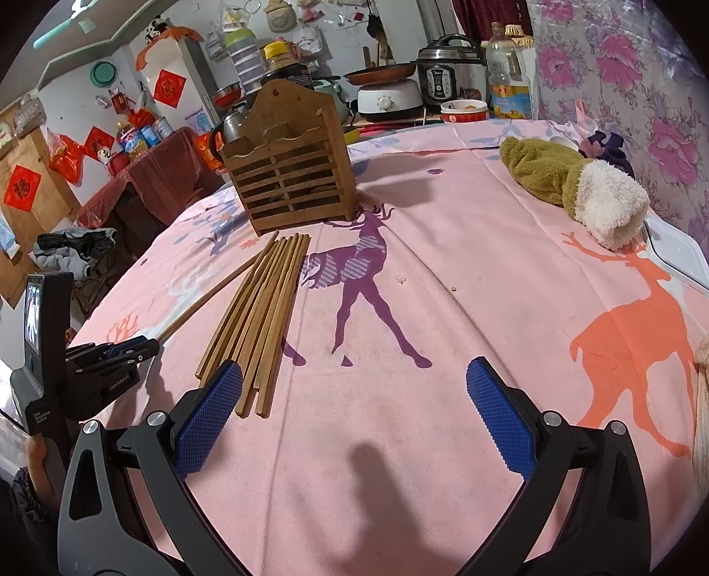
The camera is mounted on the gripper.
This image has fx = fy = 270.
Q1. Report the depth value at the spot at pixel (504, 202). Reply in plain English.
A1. Relative to the camera, the spot at pixel (504, 202) sits at a depth of 263mm.

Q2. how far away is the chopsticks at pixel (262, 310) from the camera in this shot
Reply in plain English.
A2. From the look of it, the chopsticks at pixel (262, 310) are 229mm from the camera.

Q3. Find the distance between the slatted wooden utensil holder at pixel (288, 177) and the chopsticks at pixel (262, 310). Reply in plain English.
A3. The distance separating the slatted wooden utensil holder at pixel (288, 177) and the chopsticks at pixel (262, 310) is roughly 167mm.

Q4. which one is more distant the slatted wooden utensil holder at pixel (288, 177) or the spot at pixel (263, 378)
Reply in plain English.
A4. Between the slatted wooden utensil holder at pixel (288, 177) and the spot at pixel (263, 378), the object deeper in the scene is the slatted wooden utensil holder at pixel (288, 177).

